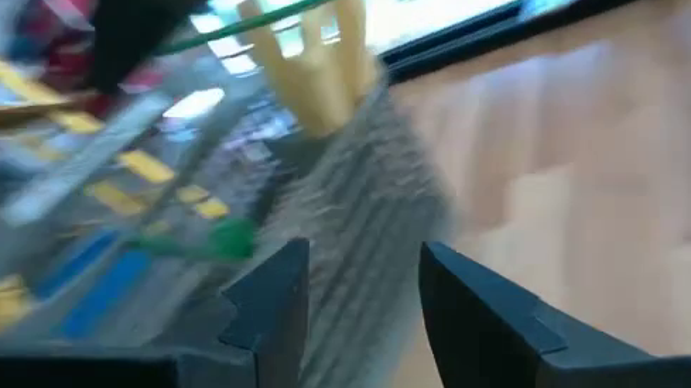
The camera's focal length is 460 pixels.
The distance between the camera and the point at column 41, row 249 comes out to 22.5 cm.
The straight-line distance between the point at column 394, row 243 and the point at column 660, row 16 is 32.5 cm.
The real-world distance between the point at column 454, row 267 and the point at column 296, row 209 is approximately 15.3 cm.
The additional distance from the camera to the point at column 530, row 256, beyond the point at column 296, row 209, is 6.2 cm.
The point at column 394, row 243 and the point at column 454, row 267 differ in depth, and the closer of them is the point at column 454, row 267.
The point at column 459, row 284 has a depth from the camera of 8.2 cm.
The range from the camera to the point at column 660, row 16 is 40.4 cm.
